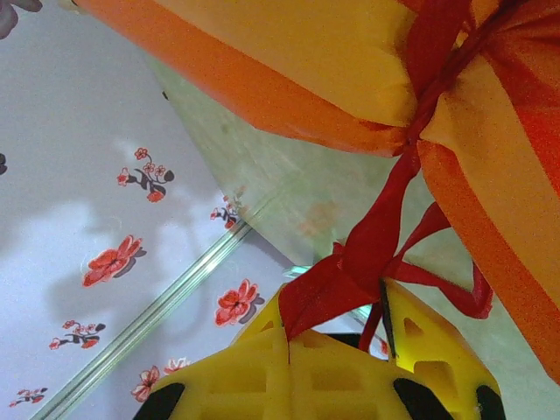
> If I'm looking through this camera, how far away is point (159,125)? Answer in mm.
~500 mm
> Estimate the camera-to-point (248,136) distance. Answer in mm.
~352 mm
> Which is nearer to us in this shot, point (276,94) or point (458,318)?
point (276,94)
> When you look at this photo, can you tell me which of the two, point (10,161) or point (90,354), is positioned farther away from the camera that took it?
point (90,354)
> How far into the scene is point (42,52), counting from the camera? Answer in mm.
~347 mm
